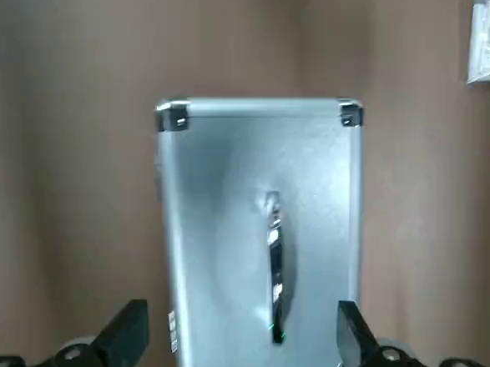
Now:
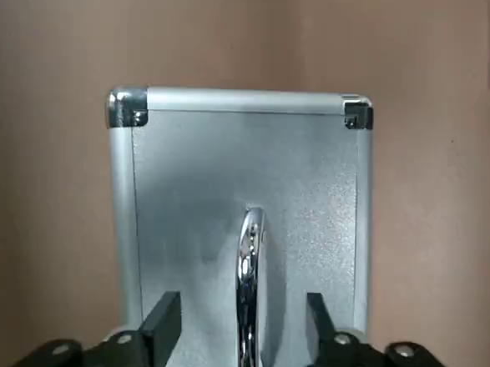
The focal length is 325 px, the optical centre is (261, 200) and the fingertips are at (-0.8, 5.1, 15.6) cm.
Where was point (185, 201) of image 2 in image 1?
[219, 188]
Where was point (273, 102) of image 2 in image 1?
[285, 107]
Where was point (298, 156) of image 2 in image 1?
[305, 149]
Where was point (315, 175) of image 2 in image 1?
[319, 165]
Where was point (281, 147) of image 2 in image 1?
[292, 142]
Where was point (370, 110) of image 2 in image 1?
[361, 110]
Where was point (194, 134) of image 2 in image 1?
[226, 135]
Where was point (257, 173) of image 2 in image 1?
[274, 164]
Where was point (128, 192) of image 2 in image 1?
[175, 182]
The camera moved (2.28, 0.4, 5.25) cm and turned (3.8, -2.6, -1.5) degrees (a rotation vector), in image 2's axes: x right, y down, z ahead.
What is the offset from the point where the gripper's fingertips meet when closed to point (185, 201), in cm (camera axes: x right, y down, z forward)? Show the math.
Same point in image 1: (219, 188)
Lens distortion: small
Without the rotation = (219, 188) rotated by (-3.8, 2.6, 1.5) degrees = (234, 209)
Shift in x = 234 - 185 = 49 px
Pixels from centre = 234 - 261 = -27 px
Depth = (focal length · move right - pixels from centre · move ahead) / shift = (325 · 2.28 - (-27) · 5.25) / 49 = (741 - (-141.75)) / 49 = 882.75 / 49 = 18.0 cm
Right of the camera = (x - centre x) · depth / focal length = (185 - 261) · 18.0 / 325 = -4.2 cm
Down from the camera = (y - centre y) · depth / focal length = (201 - 200) · 18.0 / 325 = 0.1 cm
Offset = (right, down, depth) - fingertips = (-4.2, 0.1, 18.0) - (-0.8, 5.1, 15.6) = (-3.4, -5.0, 2.4) cm
Between the fingers? no
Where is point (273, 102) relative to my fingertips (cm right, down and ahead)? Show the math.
Same point in image 1: (285, 107)
Lens distortion: small
Without the rotation = (285, 107) rotated by (-3.8, 2.6, 1.5) degrees = (301, 130)
Shift in x = 301 - 273 = 28 px
Pixels from centre = 301 - 261 = 40 px
Depth = (focal length · move right - pixels from centre · move ahead) / shift = (325 · 2.28 - 40 · 5.25) / 28 = (741 - 210) / 28 = 531 / 28 = 19.0 cm
Right of the camera = (x - centre x) · depth / focal length = (273 - 261) · 19.0 / 325 = 0.7 cm
Down from the camera = (y - centre y) · depth / focal length = (102 - 200) · 19.0 / 325 = -5.7 cm
Offset = (right, down, depth) - fingertips = (0.7, -5.7, 19.0) - (-0.8, 5.1, 15.6) = (1.5, -10.8, 3.4) cm
Between the fingers? no
